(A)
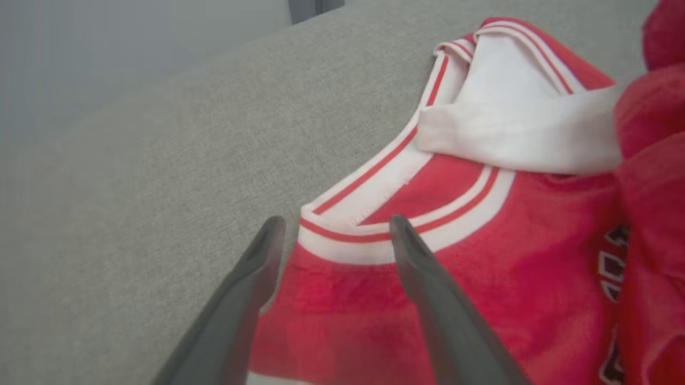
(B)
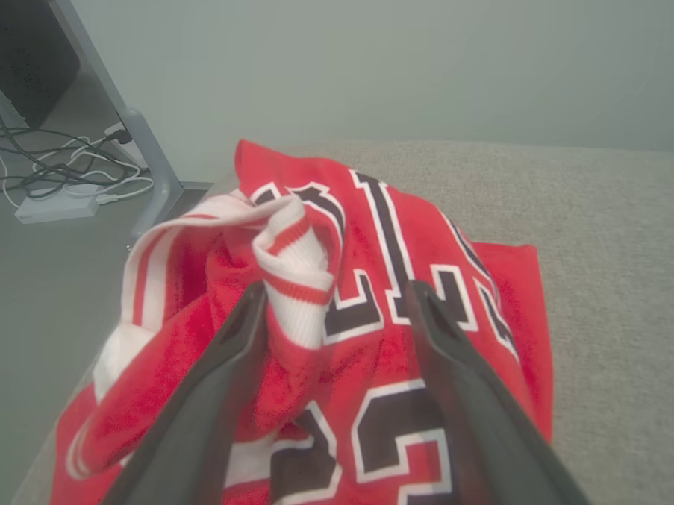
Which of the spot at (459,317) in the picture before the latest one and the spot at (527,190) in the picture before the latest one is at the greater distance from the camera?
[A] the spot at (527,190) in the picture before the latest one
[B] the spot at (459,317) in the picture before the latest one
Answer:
A
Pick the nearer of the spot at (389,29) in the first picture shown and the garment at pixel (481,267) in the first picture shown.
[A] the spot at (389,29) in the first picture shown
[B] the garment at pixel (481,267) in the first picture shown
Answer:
B
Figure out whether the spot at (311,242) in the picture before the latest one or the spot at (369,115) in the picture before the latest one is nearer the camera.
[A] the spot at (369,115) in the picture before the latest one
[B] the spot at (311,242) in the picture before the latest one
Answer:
B
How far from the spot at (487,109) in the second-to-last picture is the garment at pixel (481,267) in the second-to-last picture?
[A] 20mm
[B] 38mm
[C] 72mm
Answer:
C
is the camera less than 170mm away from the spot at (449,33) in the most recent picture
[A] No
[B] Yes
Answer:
A
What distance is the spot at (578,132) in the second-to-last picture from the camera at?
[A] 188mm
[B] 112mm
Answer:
B
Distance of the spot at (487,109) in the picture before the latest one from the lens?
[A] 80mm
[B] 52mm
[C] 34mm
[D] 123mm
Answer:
D
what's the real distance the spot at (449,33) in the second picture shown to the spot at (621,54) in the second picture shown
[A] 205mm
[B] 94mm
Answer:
A
